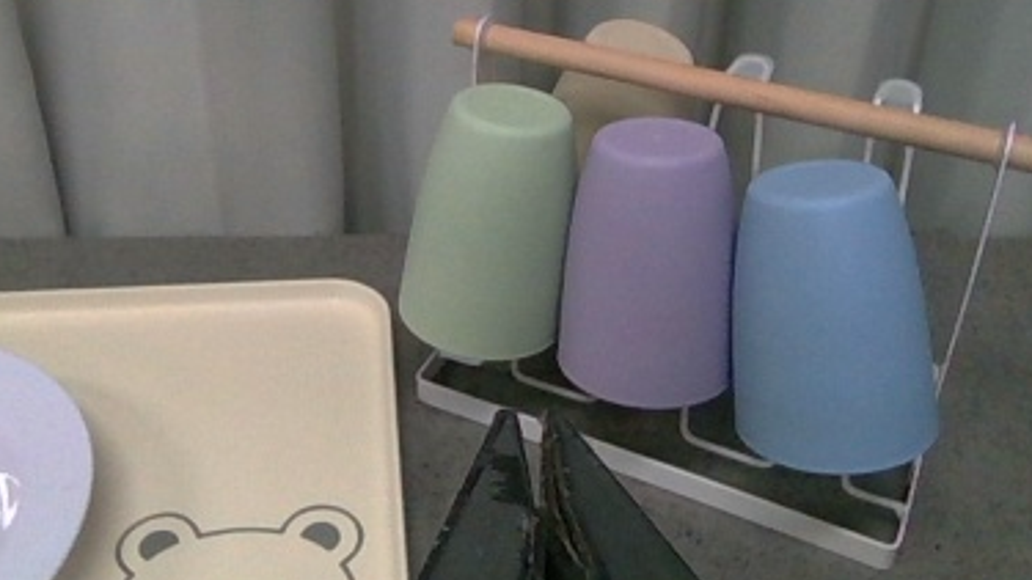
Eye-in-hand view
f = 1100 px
What's the actual width across the purple cup @ column 650, row 226? Roughly is fine.
Answer:
0.07 m
I need the actual distance from the blue cup @ column 835, row 369 to the purple cup @ column 650, row 226, not the on-screen one. Roughly is fine.
Answer:
0.08 m
Give me a length estimate for the purple cup @ column 650, row 226. Roughly is fine.
Answer:
0.12 m
